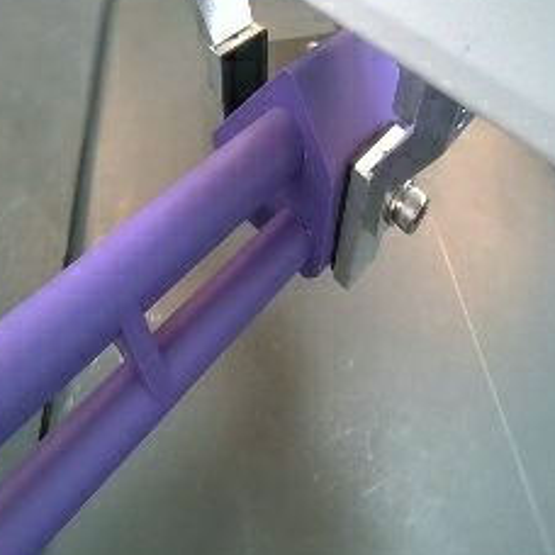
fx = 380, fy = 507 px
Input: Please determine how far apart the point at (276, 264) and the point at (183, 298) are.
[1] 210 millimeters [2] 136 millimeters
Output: [2] 136 millimeters
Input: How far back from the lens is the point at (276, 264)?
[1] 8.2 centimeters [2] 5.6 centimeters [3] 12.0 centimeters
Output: [3] 12.0 centimeters
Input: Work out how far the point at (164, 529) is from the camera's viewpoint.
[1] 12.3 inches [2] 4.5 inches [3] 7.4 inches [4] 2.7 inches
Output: [3] 7.4 inches
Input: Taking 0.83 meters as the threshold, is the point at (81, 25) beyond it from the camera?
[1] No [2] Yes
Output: [1] No
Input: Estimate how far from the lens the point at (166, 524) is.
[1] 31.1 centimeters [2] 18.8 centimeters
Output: [2] 18.8 centimeters
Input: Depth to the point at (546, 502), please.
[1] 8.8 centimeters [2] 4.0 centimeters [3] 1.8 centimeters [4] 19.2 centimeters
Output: [4] 19.2 centimeters
